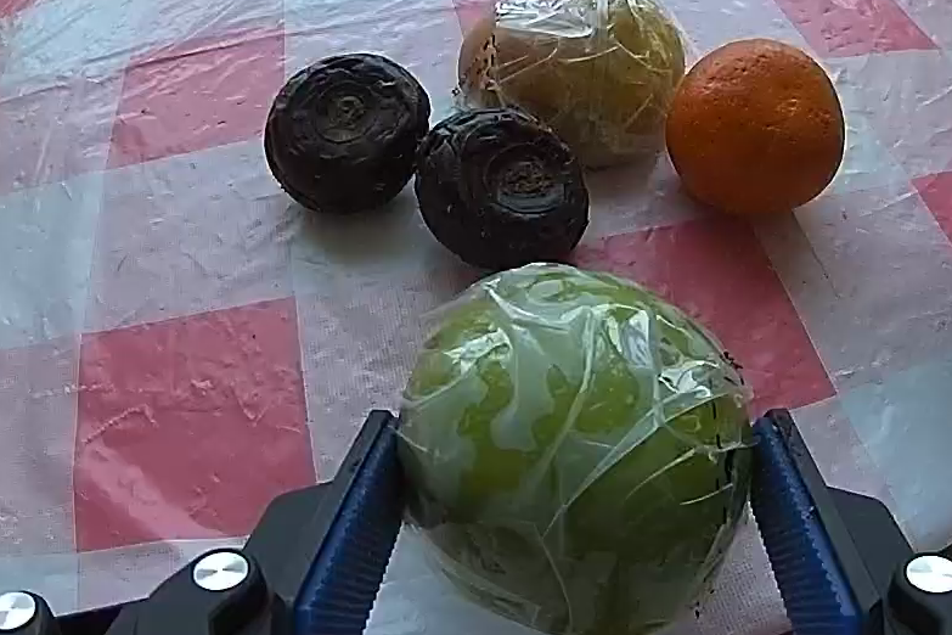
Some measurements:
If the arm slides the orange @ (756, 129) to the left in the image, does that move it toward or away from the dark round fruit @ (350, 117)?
Toward
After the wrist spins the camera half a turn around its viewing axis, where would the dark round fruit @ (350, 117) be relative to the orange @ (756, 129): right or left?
Right
